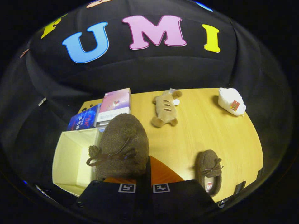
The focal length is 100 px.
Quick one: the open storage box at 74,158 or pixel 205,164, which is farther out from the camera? Looks like the open storage box at 74,158.
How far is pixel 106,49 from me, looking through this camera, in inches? The depth is 18 in.
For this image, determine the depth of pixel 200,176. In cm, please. Depth: 23 cm.
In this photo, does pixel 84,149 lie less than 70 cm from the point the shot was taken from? yes
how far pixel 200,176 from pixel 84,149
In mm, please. approx 509 mm
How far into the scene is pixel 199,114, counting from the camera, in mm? Roughly 488 mm.
